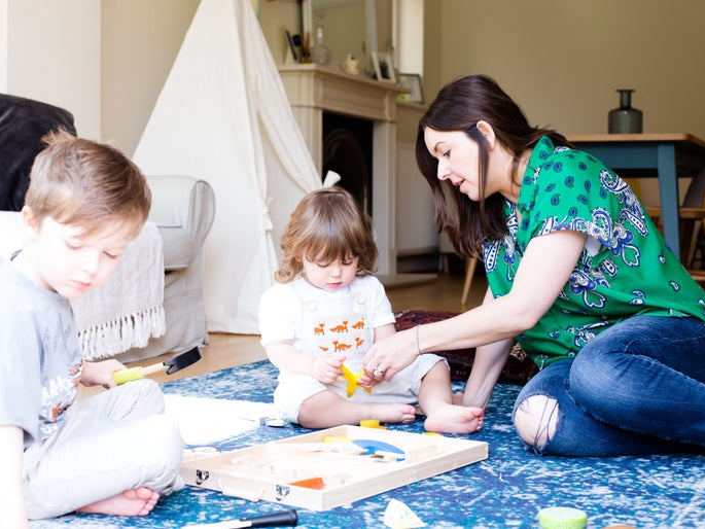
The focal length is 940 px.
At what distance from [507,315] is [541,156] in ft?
0.92

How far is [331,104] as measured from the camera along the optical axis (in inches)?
190

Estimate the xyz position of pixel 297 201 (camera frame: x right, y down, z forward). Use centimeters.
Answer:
(-20, -24, 352)

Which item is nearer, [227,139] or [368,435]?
[368,435]

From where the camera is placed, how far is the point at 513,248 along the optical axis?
169cm

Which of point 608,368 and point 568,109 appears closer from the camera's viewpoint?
point 608,368

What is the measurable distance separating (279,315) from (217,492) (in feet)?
1.81

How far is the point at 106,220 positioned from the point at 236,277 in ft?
7.10

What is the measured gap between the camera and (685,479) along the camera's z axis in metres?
1.40

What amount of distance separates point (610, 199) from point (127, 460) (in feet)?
2.84

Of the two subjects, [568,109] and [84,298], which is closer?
[84,298]

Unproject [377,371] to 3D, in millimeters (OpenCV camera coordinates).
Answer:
(40, 173, 1533)

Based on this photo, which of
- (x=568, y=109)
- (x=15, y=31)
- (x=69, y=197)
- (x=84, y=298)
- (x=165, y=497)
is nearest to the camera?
(x=69, y=197)

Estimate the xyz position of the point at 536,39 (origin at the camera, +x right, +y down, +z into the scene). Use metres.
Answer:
(1.27, -1.56, 6.51)

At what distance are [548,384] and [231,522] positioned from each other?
0.67 m

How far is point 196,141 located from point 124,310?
3.29 feet

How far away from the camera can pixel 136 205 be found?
1115 millimetres

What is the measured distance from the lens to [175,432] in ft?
4.02

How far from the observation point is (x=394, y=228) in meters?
5.80

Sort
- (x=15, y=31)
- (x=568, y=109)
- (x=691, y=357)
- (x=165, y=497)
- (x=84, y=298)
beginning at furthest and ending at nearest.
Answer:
(x=568, y=109) → (x=15, y=31) → (x=84, y=298) → (x=691, y=357) → (x=165, y=497)

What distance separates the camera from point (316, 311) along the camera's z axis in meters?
1.85

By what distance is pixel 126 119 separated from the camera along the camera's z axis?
3633 millimetres

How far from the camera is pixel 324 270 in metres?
1.84
